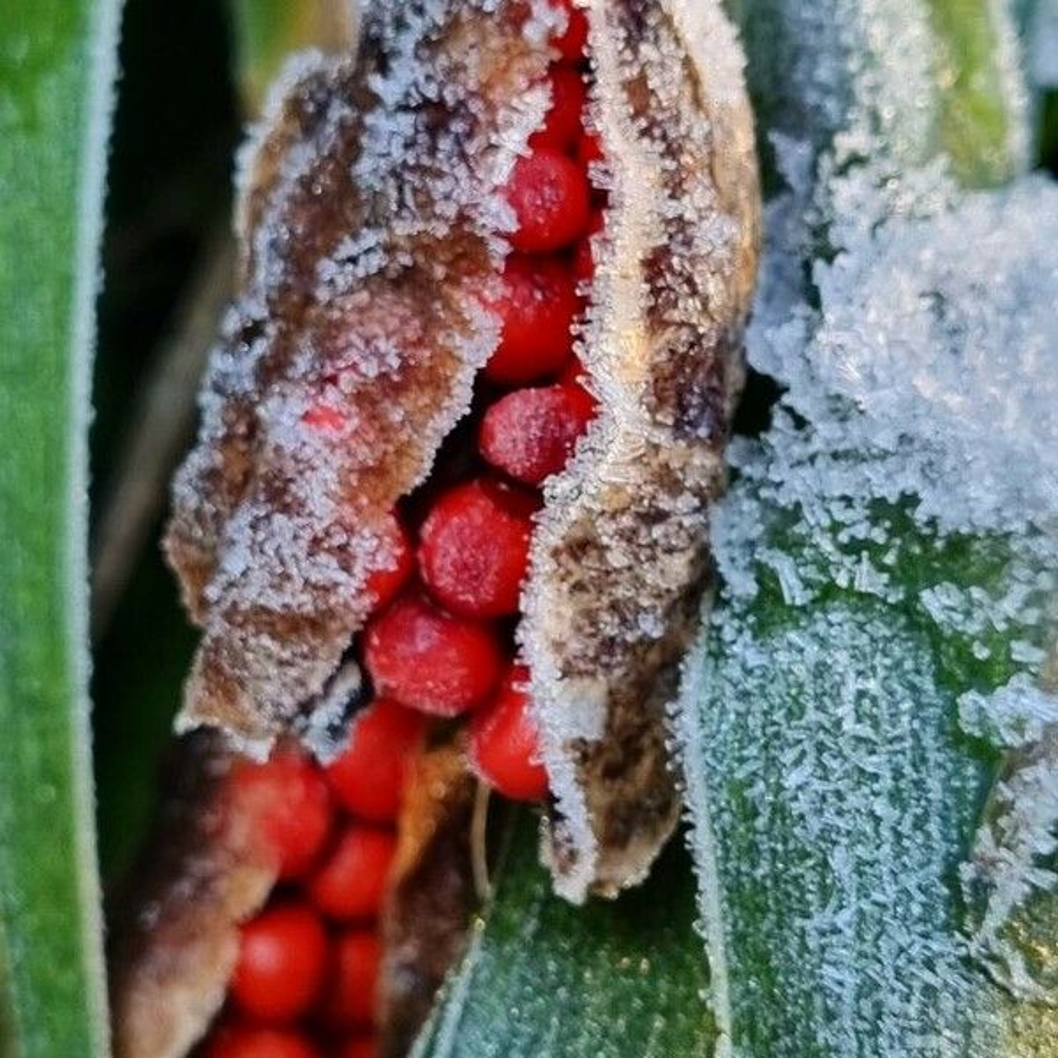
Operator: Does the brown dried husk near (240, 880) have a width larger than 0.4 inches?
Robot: Yes.
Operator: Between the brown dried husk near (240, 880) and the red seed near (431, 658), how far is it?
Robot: Straight line: 0.9 inches.
